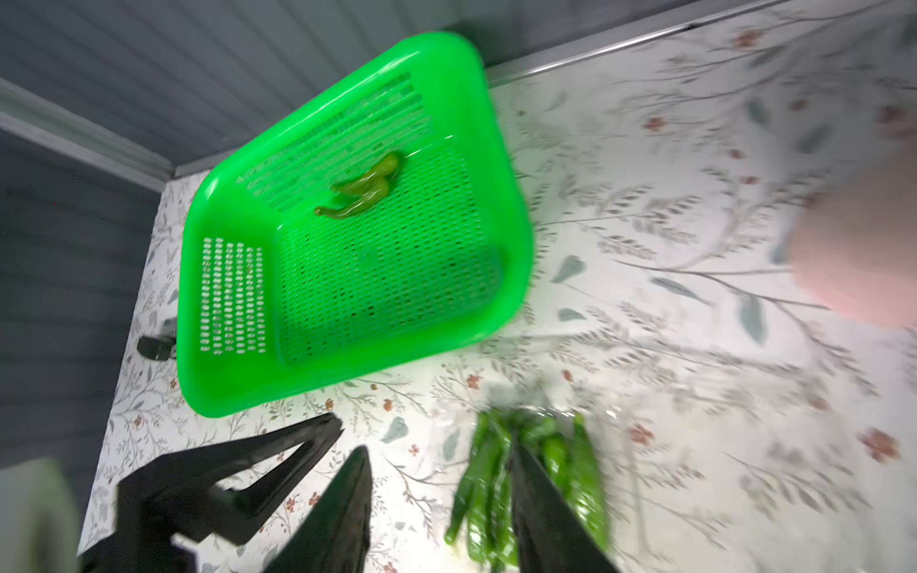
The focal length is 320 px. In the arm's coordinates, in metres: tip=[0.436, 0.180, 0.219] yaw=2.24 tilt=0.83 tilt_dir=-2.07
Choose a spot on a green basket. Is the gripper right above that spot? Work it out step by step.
Green basket: at (313, 301)
Going straight down, the gripper lands at: (540, 410)
Offset right in the picture ≈ -0.267 m
Offset up in the picture ≈ 0.110 m
Picture right, in the arm's axes = (cos(yaw), sin(yaw)) = (cos(2.24), sin(2.24)) = (-0.620, 0.784)
Picture up, in the arm's axes = (-sin(yaw), cos(yaw)) = (-0.784, -0.620)
Move = offset right × picture right + offset up × picture up = -0.267 × (-0.620, 0.784) + 0.110 × (-0.784, -0.620) = (0.079, -0.278) m
Target = tip + move = (0.436, 0.180) + (0.079, -0.278) = (0.515, -0.098) m
Length of the move = √(0.079² + (-0.278)²) = 0.289 m
Lined up (within 0.02 m)? 0.289 ≥ 0.02, so no
